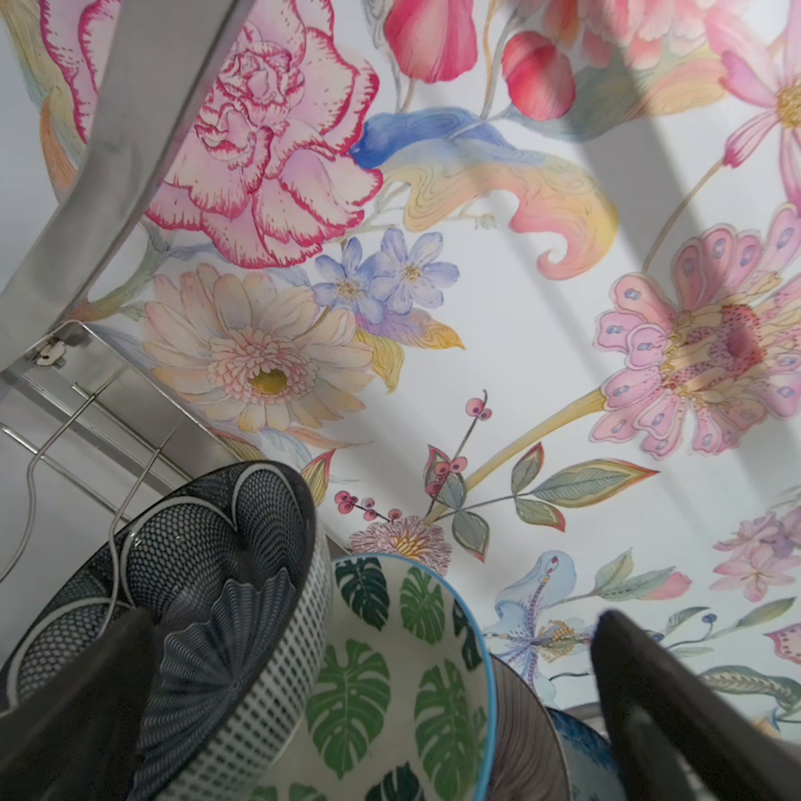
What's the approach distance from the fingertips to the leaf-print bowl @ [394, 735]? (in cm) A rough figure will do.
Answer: about 4 centimeters
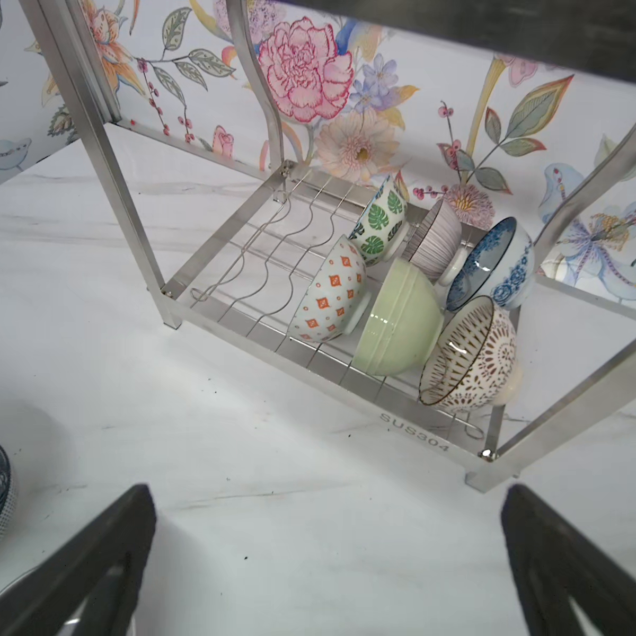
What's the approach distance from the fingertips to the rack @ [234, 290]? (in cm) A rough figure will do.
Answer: about 37 centimeters
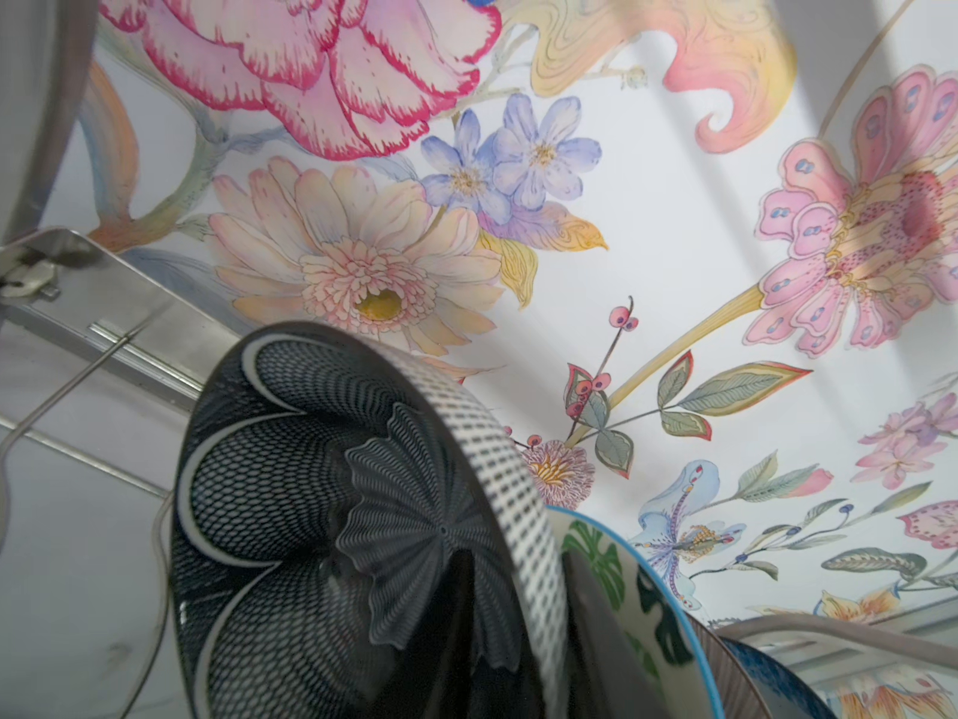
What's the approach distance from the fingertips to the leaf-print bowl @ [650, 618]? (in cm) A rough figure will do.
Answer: about 1 centimeter
